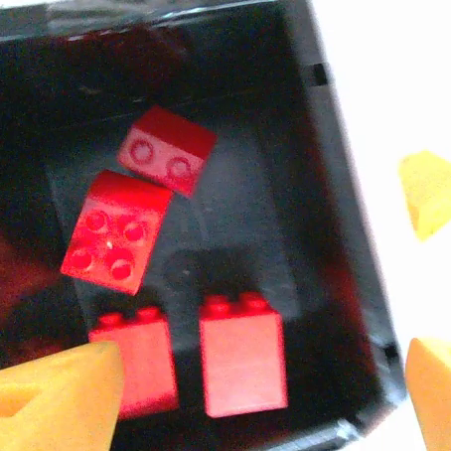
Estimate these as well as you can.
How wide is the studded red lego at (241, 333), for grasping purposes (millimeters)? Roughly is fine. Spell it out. thirty-three millimetres
